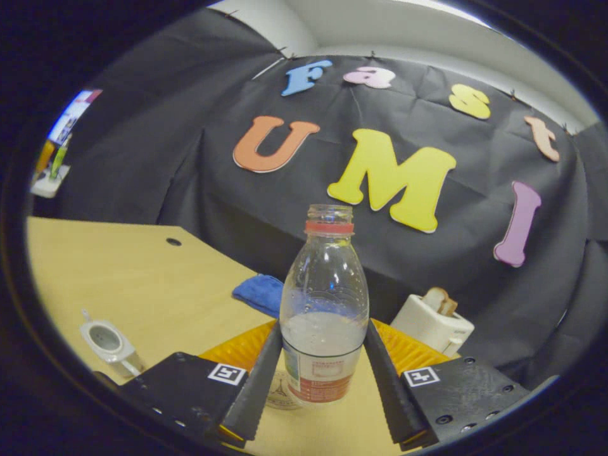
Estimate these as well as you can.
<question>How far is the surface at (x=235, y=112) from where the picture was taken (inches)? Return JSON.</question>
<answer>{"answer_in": 36.6}</answer>
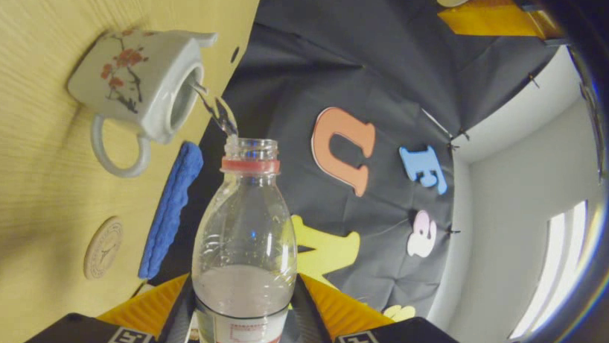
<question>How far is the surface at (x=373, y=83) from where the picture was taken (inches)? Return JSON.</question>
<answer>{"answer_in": 44.8}</answer>
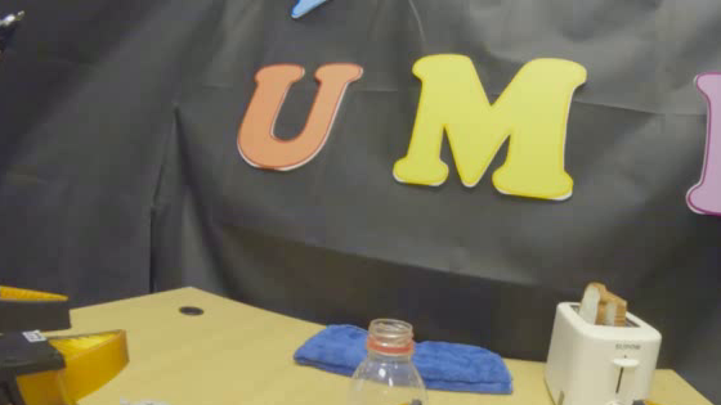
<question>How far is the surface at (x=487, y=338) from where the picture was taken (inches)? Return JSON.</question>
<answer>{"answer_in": 29.2}</answer>
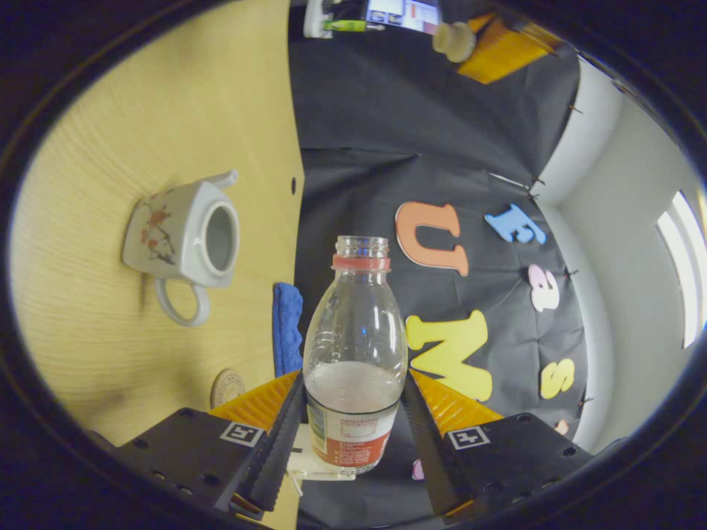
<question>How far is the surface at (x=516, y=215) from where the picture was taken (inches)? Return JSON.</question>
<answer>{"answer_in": 44.0}</answer>
